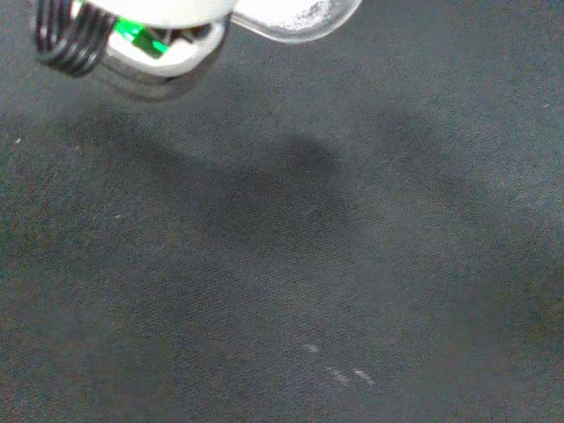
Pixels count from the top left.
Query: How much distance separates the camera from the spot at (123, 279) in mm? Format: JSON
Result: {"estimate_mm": 139}
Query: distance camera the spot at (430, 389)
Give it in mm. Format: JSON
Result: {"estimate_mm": 140}
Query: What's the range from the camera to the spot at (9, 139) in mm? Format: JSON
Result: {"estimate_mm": 154}
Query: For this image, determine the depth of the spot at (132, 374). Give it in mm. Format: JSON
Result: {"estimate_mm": 127}
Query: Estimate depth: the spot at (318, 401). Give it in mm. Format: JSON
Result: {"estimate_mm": 133}
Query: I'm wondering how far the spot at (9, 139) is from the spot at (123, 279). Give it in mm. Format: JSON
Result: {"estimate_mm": 55}
